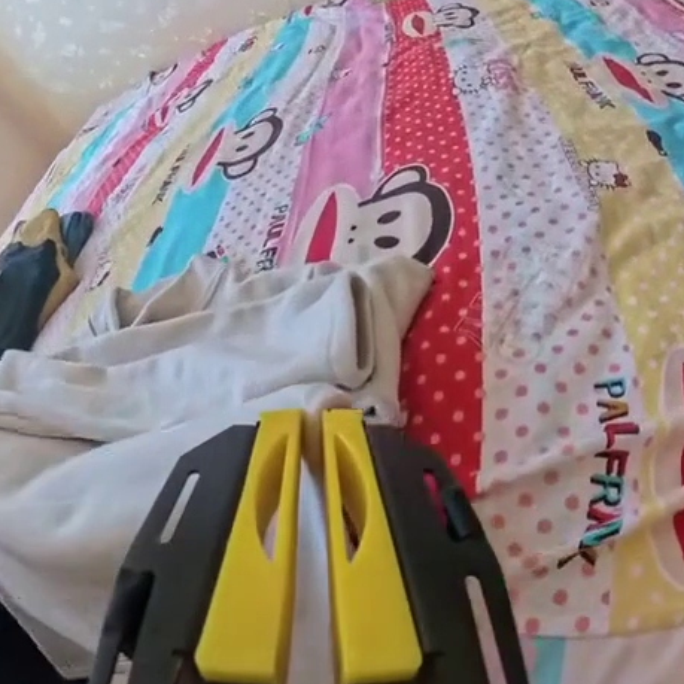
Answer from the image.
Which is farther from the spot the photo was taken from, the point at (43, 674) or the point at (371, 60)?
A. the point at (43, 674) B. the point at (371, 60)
B.
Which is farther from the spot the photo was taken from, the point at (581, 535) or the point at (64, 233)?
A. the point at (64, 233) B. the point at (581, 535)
A.
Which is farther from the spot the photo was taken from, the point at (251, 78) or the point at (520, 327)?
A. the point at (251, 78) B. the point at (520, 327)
A.
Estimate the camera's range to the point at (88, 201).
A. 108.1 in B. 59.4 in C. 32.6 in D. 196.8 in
C.
